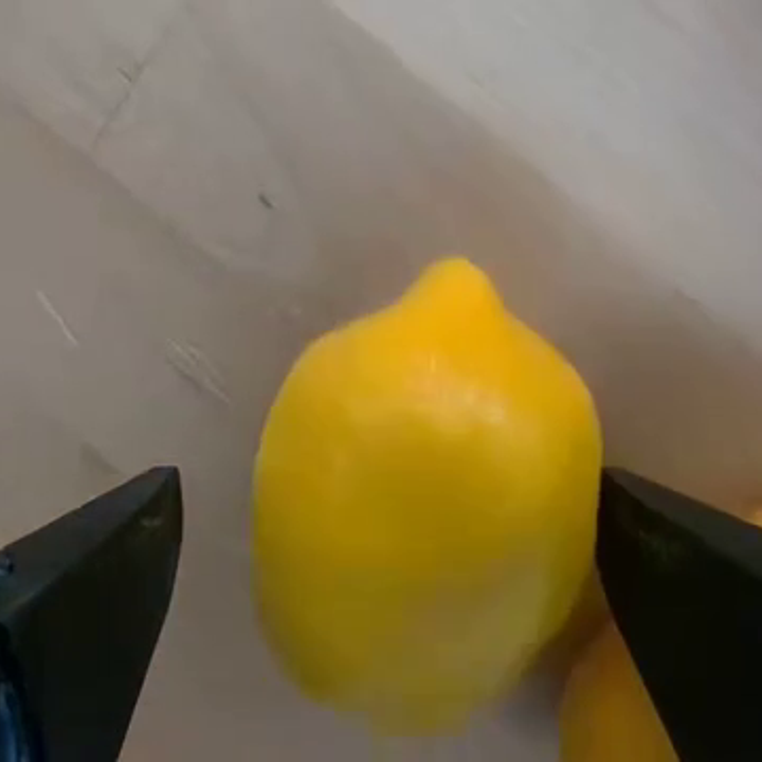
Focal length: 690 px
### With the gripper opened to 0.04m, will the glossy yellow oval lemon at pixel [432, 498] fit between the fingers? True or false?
False.

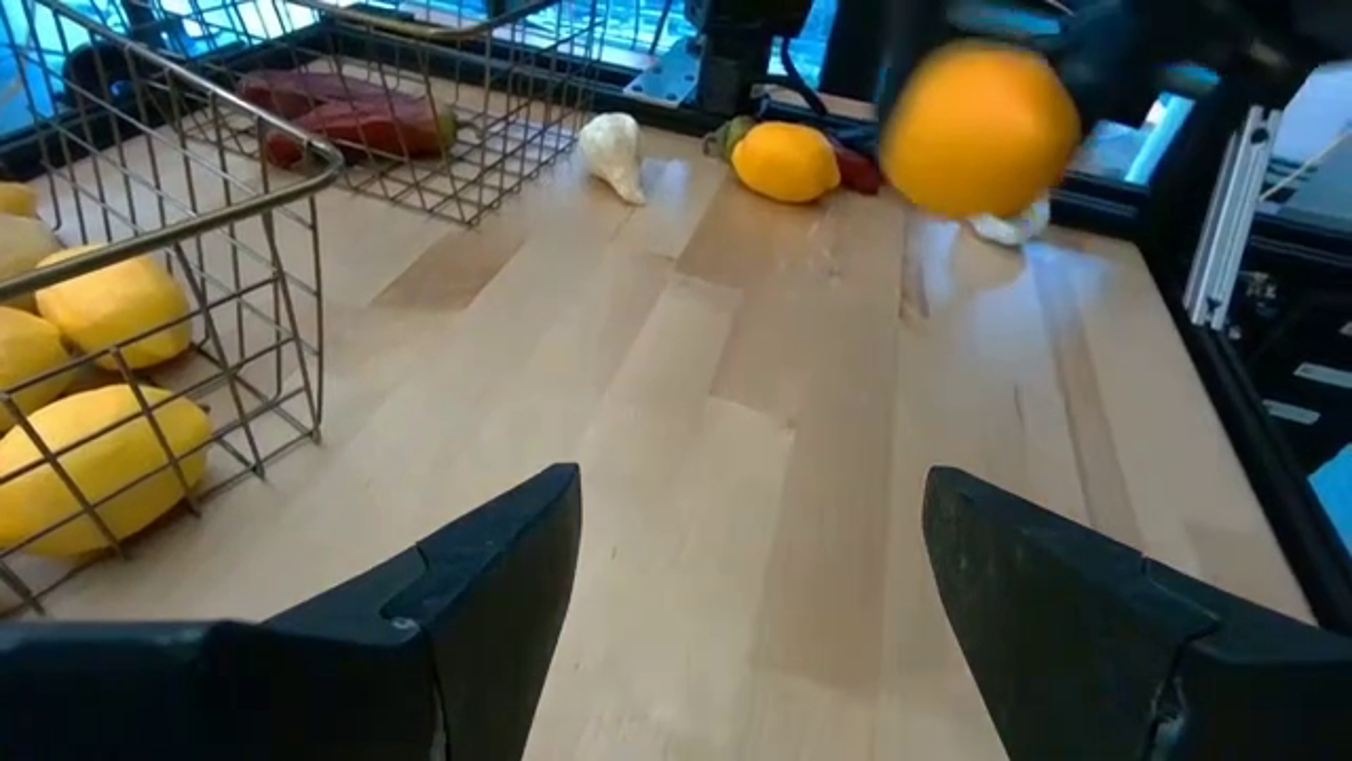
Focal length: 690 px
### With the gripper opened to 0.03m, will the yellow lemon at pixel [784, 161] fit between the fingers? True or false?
False.

